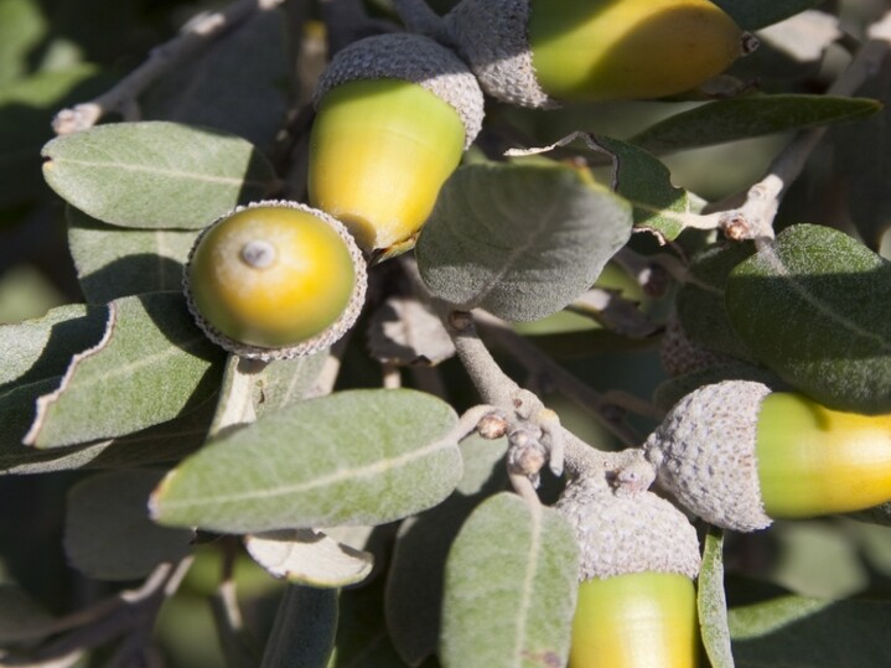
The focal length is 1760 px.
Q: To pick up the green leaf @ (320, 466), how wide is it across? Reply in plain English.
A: Approximately 1.0 cm.
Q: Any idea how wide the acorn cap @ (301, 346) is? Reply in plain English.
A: Somewhere near 1.6 cm.
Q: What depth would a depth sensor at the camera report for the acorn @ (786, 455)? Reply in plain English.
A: 15.5 cm, roughly.
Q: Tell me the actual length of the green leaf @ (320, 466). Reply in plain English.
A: About 2.5 cm.
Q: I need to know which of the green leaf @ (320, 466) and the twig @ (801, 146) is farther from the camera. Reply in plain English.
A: It would be the twig.
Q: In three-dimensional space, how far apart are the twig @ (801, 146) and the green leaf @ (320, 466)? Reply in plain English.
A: Somewhere around 6.8 cm.
